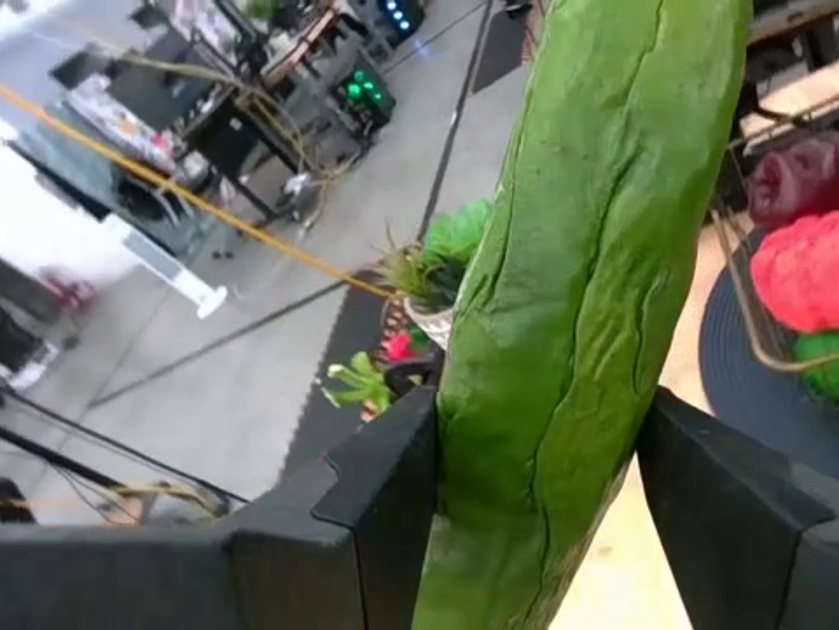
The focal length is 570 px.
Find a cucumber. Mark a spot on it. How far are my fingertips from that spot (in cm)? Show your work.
Where the fingertips would meet: pixel (537, 419), depth ≈ 11.0 cm
Cucumber: pixel (575, 286), depth ≈ 8.8 cm
Forward = object depth - fingertip depth = 8.8 - 11.0 = -2.2 cm
Right of the fingertips ≈ 0.4 cm
Down from the fingertips ≈ -2.4 cm
Distance = √(forward² + right² + down²) = √((-2.2)² + 0.4² + (-2.4)²) = 3.3 cm
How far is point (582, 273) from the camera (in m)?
0.087
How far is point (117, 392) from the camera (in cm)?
434.1
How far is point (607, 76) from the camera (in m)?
0.083
